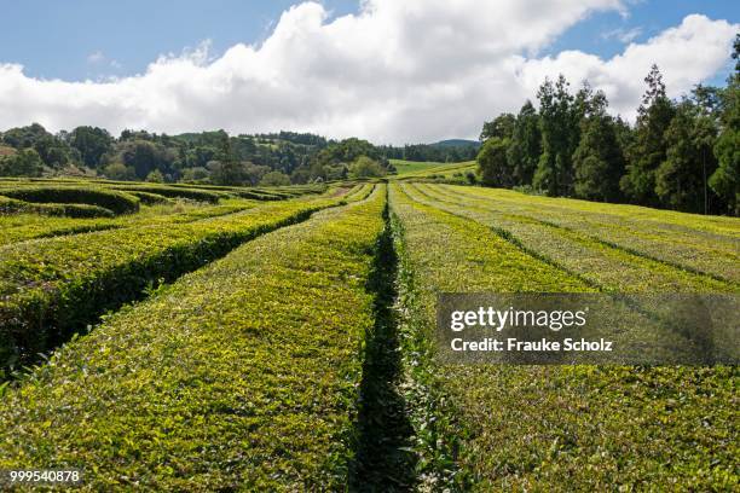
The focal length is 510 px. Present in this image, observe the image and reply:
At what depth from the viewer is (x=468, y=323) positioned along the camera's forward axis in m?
12.5

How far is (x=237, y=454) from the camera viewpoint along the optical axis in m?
6.69

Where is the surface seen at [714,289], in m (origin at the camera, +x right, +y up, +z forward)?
(10.55, -1.32, 15.55)

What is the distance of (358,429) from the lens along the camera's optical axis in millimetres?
8250

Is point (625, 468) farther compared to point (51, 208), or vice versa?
point (51, 208)

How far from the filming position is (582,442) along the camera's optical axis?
744cm

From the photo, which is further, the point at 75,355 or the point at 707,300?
the point at 707,300

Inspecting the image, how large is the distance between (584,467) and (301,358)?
17.2 ft

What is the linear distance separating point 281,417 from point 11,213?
2929cm

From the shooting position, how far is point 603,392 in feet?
29.7

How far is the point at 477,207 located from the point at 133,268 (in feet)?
135

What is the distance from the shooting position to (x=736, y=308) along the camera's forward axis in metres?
13.7

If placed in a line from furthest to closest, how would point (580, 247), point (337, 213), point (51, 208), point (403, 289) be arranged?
point (337, 213)
point (51, 208)
point (580, 247)
point (403, 289)

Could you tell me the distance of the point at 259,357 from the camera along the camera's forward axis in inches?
376

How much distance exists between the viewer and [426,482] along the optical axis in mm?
7727

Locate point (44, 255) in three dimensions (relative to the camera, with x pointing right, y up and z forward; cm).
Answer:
(-910, -25, 1416)

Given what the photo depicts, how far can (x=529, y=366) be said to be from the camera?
10188mm

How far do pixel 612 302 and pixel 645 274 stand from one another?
14.4 ft

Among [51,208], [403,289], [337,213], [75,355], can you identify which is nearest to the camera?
[75,355]

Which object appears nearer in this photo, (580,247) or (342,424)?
(342,424)

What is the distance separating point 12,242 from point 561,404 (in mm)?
18300

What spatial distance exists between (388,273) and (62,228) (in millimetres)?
13947

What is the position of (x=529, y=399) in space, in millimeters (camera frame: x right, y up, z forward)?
(2767, -2662, 8828)
